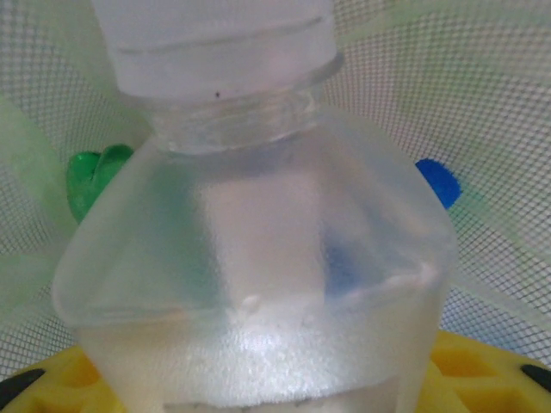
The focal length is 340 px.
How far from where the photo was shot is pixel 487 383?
58 millimetres

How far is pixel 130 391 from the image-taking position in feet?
0.194

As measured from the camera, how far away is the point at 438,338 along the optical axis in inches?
2.95

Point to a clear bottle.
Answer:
[259, 259]

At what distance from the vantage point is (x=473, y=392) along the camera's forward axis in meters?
0.057

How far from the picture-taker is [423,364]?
0.222ft

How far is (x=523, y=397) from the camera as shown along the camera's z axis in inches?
2.14

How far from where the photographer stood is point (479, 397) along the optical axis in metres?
0.056

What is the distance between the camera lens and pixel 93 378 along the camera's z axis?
63mm
